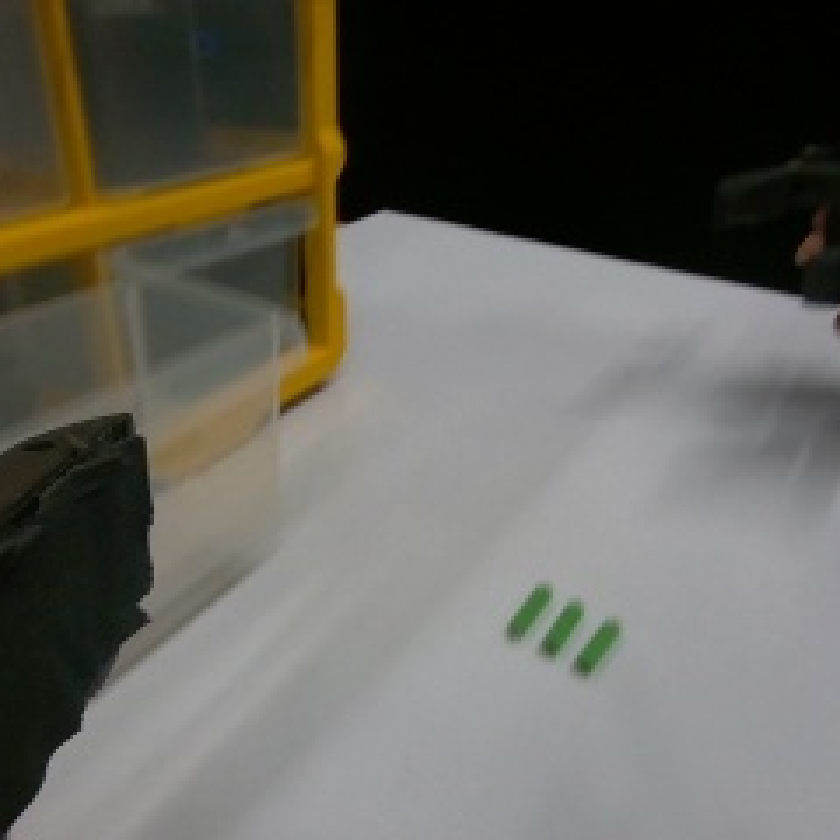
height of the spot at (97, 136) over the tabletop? 14.4 cm.
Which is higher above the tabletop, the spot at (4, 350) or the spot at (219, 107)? The spot at (219, 107).
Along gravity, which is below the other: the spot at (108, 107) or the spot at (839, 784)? The spot at (839, 784).
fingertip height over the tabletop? 13.5 cm.
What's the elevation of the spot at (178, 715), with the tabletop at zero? 0.0 cm.
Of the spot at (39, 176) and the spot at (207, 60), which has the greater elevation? The spot at (207, 60).
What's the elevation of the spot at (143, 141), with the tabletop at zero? 14.0 cm.
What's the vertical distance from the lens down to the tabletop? 19.8 cm.
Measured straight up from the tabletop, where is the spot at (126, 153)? 13.7 cm.
